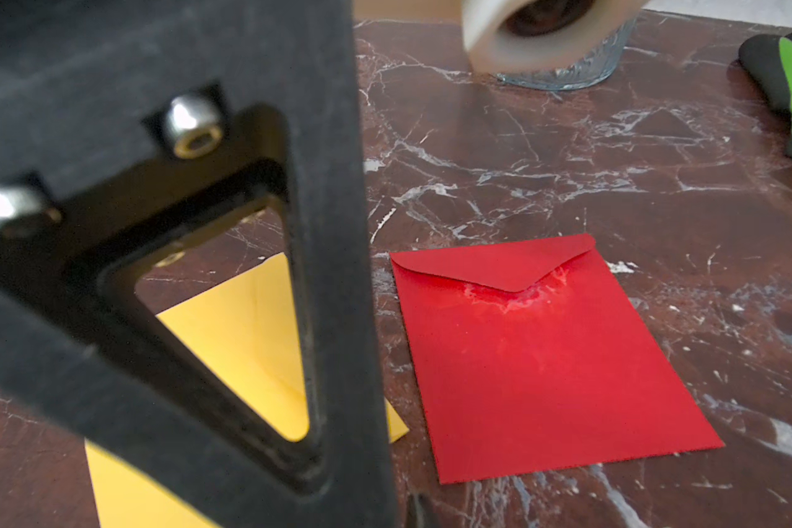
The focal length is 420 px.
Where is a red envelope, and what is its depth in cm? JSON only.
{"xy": [547, 380], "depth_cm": 17.6}
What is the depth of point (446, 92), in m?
0.344
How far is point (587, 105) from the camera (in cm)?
32.6
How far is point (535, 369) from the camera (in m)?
0.179
